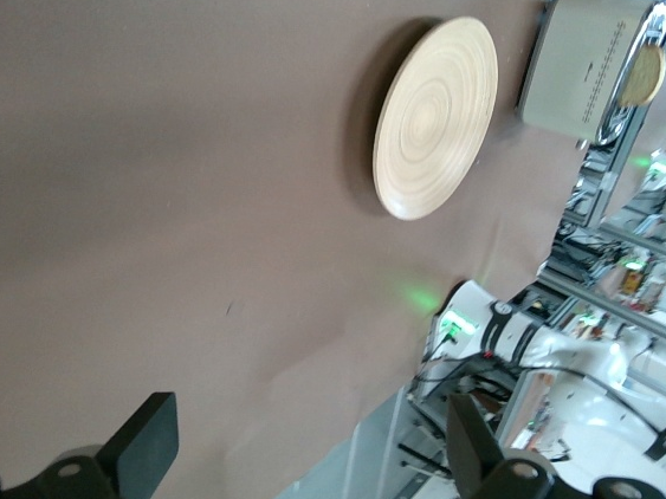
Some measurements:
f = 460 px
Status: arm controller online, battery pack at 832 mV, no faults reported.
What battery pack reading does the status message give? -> 832 mV
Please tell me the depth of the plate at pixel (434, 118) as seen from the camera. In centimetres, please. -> 71.4 centimeters
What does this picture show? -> A robot gripper's dark fingers are over a brownish surface with a round plate on it, beside a toaster-like appliance, with a white robot arm and lab equipment in the background.
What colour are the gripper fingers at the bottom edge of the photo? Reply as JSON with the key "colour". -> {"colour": "black"}
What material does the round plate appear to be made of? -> The round plate appears to be made of wood.
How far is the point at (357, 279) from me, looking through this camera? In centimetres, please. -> 77.8 centimeters
